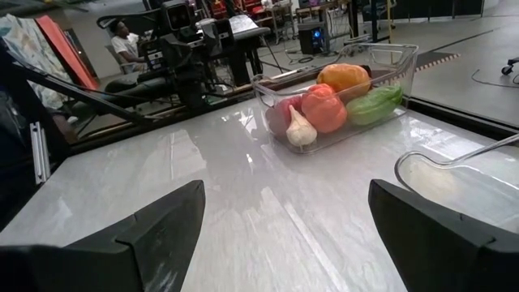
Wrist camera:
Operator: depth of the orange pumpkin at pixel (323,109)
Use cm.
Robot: 41.0cm
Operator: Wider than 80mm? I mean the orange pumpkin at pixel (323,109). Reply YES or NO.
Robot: NO
